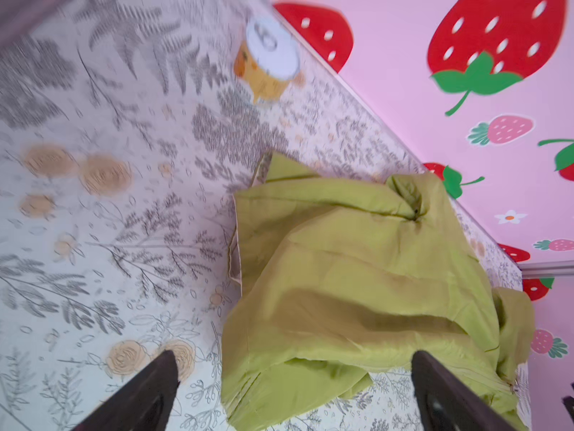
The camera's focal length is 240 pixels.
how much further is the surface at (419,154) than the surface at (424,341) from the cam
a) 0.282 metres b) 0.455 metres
a
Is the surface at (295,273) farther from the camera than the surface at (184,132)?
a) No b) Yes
a
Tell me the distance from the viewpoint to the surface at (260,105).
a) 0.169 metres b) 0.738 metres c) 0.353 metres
c
